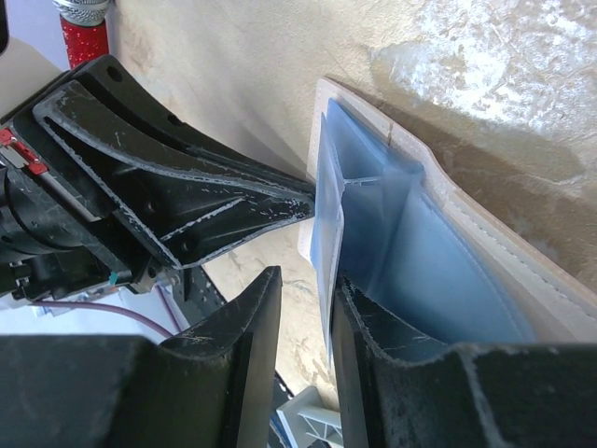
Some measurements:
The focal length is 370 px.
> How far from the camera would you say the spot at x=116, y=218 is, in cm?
Depth: 17.9 cm.
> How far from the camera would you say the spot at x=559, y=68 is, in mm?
Looks like 98 mm.
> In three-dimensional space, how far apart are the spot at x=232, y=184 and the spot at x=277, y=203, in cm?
Approximately 2.4 cm.
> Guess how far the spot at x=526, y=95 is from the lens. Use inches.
Close to 4.2 in.
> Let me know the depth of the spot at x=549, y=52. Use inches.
3.9 in, roughly.
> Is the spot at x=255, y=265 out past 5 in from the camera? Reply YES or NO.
YES
